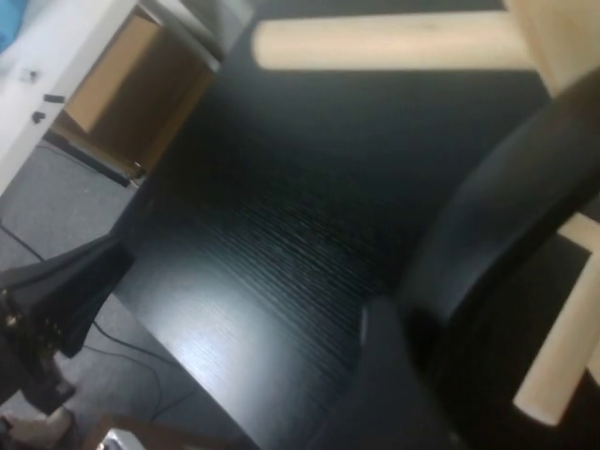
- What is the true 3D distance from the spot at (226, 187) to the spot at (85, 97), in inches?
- About 39.9 in.
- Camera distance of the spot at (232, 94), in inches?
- About 29.5 in.
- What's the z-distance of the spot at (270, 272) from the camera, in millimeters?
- About 565 mm.
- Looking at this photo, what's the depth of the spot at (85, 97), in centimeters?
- About 151.1 cm.
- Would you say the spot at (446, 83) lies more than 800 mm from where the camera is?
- No.
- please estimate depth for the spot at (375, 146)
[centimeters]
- About 55.9 cm.
